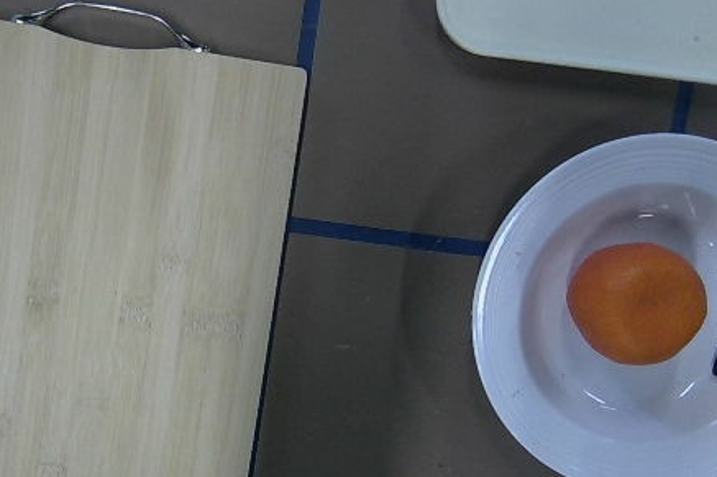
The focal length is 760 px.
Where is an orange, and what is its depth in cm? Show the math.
Position in the image: (634, 294)
Edges: (591, 255), (683, 347)
Size in pixels = sqrt((683 - 591)^2 + (347 - 255)^2) = 130 px
Actual size ≈ 7.2 cm
Depth = focal length * actual size / size in pixels = 760 * 7.2 / 130 = 42.1 cm
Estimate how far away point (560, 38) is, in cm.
47.1
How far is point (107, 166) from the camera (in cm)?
46.0
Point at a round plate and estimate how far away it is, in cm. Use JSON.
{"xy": [660, 428], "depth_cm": 49.6}
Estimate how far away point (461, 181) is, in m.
0.483
